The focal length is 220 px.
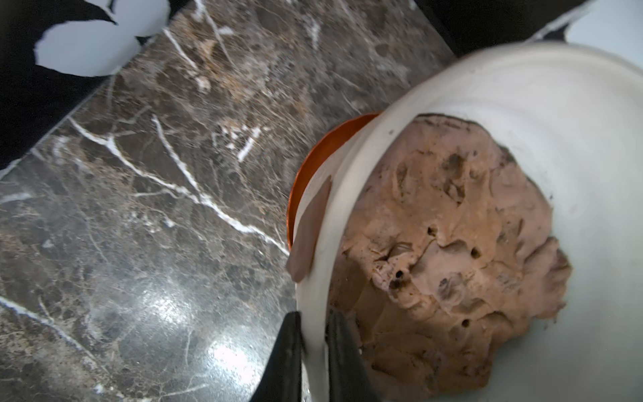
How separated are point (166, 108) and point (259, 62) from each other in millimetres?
103

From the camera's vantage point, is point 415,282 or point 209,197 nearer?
point 415,282

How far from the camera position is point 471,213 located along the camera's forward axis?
0.13m

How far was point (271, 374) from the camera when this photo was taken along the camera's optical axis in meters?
0.06

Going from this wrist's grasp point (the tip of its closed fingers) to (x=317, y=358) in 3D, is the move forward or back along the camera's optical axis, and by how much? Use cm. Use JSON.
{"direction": "back", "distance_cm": 2.2}

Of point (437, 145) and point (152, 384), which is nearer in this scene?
point (437, 145)

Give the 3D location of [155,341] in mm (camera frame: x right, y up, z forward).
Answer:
(-160, -138, 226)

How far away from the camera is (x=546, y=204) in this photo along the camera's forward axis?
0.451 ft

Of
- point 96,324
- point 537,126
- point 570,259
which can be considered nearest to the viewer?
point 537,126

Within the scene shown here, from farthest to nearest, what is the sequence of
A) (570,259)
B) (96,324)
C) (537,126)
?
(96,324)
(570,259)
(537,126)

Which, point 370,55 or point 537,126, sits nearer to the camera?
point 537,126

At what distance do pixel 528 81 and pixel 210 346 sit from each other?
0.31m

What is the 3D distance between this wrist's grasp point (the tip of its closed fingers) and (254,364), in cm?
20.1

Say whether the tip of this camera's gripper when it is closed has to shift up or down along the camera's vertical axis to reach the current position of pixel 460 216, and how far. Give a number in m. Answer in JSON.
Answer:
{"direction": "up", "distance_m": 0.039}

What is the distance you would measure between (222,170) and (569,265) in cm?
27.9

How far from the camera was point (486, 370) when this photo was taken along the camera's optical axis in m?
0.14

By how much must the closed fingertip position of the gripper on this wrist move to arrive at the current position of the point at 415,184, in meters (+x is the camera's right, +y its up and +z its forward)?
(0.055, 0.056, 0.031)

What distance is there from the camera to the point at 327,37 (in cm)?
24.7

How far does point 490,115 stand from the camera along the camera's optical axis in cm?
12.0

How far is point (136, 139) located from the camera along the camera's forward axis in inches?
8.63

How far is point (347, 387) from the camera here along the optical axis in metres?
0.06

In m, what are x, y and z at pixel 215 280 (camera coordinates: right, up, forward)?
(-0.104, -0.083, 0.234)

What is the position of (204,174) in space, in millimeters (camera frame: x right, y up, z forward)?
(-113, 19, 230)

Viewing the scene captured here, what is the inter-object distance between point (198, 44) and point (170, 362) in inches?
11.90

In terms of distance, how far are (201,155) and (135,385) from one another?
0.737ft

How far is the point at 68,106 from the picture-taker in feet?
0.72

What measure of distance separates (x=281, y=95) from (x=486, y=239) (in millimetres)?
214
